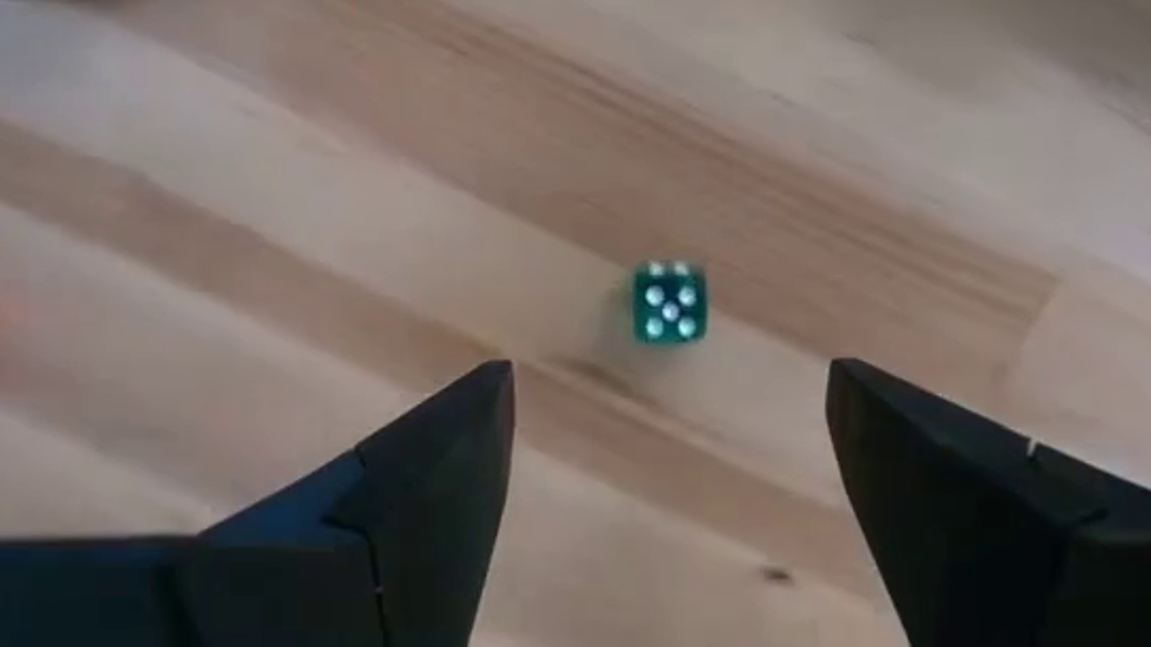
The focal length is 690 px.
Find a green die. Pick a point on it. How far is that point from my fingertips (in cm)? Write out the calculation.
Where the fingertips would meet: pixel (683, 383), depth ≈ 10.9 cm
Green die: pixel (667, 305), depth ≈ 14.4 cm
Forward = object depth - fingertip depth = 14.4 - 10.9 = 3.5 cm
Right of the fingertips ≈ 0.0 cm
Down from the fingertips ≈ -1.0 cm
Distance = √(forward² + right² + down²) = √(3.5² + 0.0² + (-1.0)²) = 3.6 cm
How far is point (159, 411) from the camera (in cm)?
15.1
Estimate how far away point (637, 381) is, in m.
0.149
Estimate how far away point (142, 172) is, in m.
0.144
